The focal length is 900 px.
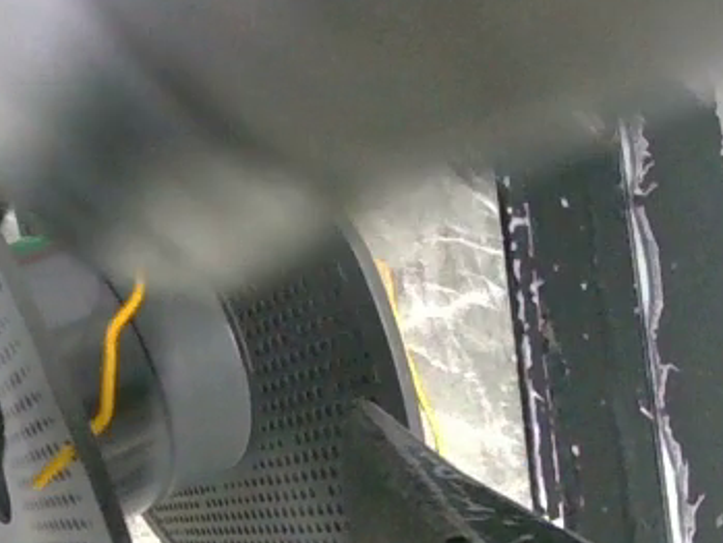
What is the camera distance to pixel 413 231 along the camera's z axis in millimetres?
438

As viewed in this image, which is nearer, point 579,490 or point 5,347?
point 5,347

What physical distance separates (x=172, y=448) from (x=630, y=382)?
0.961ft

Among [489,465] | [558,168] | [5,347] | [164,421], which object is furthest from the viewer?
[558,168]

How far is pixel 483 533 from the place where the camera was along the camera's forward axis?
9.0 centimetres

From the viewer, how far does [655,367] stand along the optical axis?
453 millimetres

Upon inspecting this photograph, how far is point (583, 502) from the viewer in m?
0.436

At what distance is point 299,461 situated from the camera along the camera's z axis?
21.9 centimetres

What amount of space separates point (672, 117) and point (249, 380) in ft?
1.080

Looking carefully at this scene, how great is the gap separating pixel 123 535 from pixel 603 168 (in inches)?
14.75

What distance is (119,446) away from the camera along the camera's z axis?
0.202 meters

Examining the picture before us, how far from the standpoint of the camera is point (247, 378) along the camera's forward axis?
0.734ft

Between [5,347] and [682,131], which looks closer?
[5,347]

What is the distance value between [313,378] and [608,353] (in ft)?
0.919

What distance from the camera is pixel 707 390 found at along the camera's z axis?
0.457m

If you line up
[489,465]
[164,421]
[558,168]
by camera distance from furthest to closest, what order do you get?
1. [558,168]
2. [489,465]
3. [164,421]

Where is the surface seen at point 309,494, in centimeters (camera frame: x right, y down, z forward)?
(-1.3, 5.5, 21.9)

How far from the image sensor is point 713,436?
1.488 ft

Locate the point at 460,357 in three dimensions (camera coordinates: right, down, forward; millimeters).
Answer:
(44, 41, 434)

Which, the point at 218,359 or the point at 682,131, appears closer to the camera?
the point at 218,359

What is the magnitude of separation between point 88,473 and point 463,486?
61 millimetres

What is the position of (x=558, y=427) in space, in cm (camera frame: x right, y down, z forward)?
(9.0, 7.4, 44.0)

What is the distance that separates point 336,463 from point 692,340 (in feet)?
0.991
